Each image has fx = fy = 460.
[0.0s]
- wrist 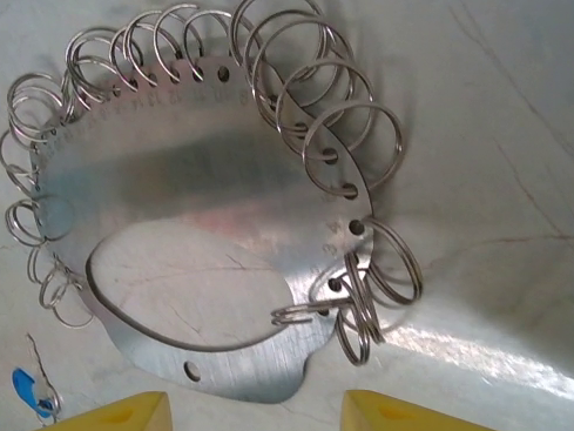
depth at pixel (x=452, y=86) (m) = 0.10
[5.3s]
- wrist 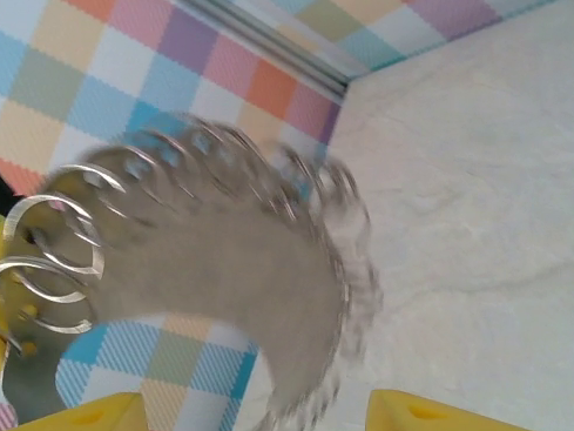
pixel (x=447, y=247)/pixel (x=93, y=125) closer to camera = pixel (x=447, y=247)
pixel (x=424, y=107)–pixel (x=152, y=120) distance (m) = 0.43
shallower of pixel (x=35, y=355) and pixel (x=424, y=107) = pixel (x=35, y=355)
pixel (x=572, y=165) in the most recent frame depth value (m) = 0.47
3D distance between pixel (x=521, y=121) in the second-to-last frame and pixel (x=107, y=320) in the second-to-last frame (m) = 0.18
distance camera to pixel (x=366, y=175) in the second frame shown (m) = 0.73
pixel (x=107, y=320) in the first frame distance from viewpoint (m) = 0.20
